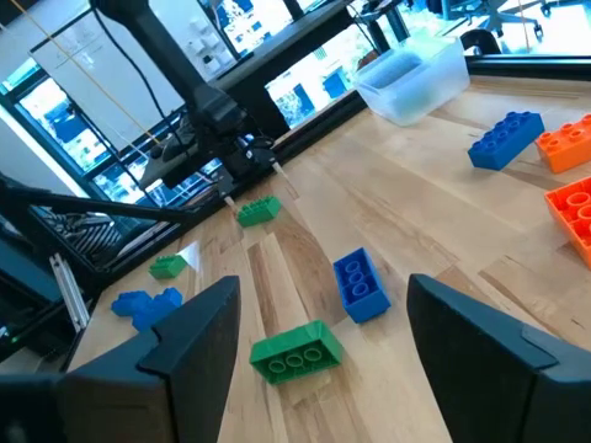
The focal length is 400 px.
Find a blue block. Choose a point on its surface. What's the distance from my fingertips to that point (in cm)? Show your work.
Where the fingertips would meet: pixel (330, 290), depth ≈ 10.9 cm
Blue block: pixel (495, 149), depth ≈ 37.2 cm
Forward = object depth − fingertip depth = 37.2 − 10.9 = 26.3 cm
Right of the fingertips ≈ 18.0 cm
Down from the fingertips ≈ -8.6 cm
Total distance = √(forward² + right² + down²) = √(26.3² + 18.0² + (-8.6)²) = 33.0 cm
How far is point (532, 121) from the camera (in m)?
0.376
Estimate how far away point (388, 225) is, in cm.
40.6
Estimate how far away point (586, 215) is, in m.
0.254
